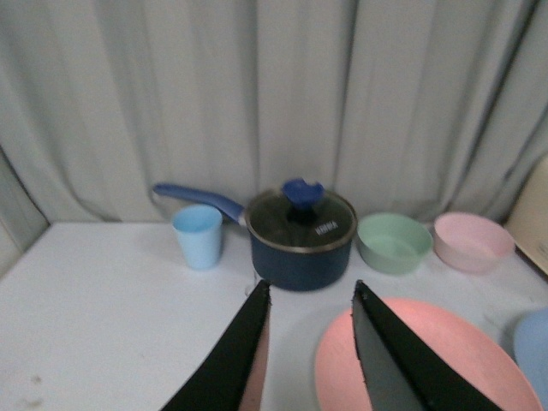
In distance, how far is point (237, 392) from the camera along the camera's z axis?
61mm

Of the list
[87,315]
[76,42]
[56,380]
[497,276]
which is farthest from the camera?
[497,276]

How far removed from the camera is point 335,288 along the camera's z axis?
0.517 meters

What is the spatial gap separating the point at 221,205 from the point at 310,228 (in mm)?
153

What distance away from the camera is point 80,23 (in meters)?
0.419

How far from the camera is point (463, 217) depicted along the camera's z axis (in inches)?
23.79

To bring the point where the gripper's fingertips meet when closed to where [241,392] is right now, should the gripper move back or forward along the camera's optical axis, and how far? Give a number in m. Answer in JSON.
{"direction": "back", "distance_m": 0.040}

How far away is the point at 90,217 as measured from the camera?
641mm

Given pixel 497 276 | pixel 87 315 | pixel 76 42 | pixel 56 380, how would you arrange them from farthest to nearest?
pixel 497 276, pixel 87 315, pixel 76 42, pixel 56 380

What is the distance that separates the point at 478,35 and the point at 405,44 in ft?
0.334

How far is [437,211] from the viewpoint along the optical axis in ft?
2.035

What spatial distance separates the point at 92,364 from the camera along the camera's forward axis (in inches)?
16.38

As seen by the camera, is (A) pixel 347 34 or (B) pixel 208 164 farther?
(B) pixel 208 164

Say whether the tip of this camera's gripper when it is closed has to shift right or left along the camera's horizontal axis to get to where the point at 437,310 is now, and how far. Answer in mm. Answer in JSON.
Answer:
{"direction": "right", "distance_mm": 201}

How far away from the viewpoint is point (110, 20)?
0.423 m

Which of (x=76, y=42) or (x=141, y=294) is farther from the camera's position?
(x=141, y=294)

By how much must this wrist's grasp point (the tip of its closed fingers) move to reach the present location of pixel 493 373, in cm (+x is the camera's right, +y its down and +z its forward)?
(23.6, 16.0, 27.6)

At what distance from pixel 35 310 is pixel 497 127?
739 mm

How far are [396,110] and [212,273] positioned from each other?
1.224 ft

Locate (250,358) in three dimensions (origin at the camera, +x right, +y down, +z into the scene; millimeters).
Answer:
(-5, 30, 69)

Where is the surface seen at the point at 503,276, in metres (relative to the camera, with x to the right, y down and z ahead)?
(0.367, 0.106, 0.541)

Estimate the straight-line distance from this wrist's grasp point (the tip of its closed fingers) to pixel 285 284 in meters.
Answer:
0.412

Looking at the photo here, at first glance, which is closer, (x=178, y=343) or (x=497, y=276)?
(x=178, y=343)

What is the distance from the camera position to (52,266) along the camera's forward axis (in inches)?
21.89

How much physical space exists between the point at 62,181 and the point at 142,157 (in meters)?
0.154

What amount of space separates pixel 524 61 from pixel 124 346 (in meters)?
0.656

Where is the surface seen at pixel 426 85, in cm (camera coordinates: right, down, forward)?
(21.9, -18.0, 48.7)
